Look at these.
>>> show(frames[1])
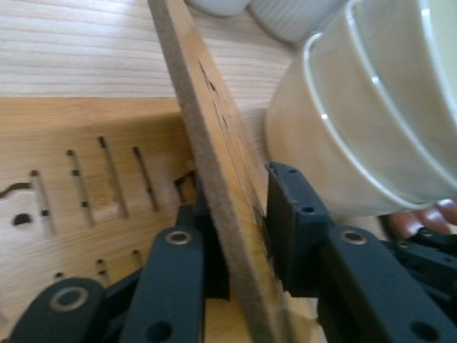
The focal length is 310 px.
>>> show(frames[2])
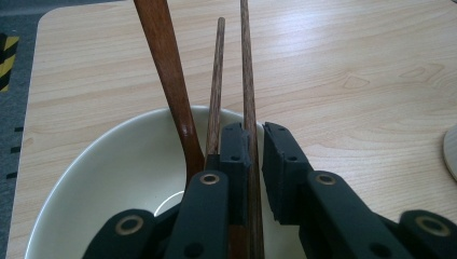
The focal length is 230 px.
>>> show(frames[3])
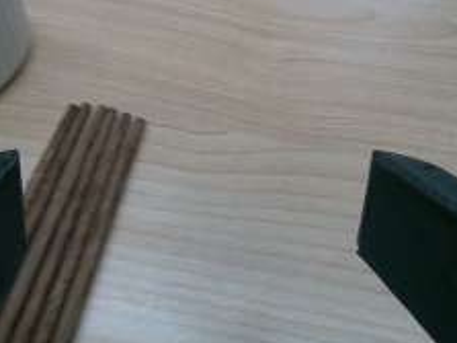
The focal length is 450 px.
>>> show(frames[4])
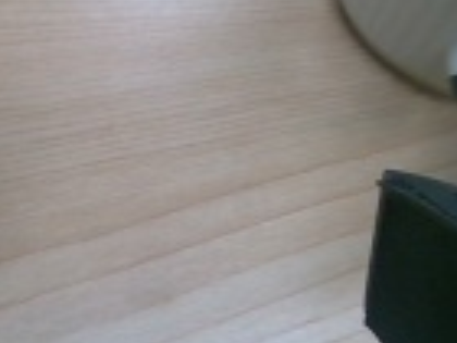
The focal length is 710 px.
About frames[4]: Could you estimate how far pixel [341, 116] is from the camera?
22.2 centimetres.
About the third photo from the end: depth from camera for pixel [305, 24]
27.9 centimetres.
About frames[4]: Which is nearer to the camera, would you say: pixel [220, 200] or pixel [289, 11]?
Pixel [220, 200].
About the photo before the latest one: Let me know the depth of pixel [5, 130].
17.2 centimetres.
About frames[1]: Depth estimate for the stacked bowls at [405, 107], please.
13.0 centimetres.
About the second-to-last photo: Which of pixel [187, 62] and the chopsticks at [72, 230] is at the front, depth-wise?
The chopsticks at [72, 230].
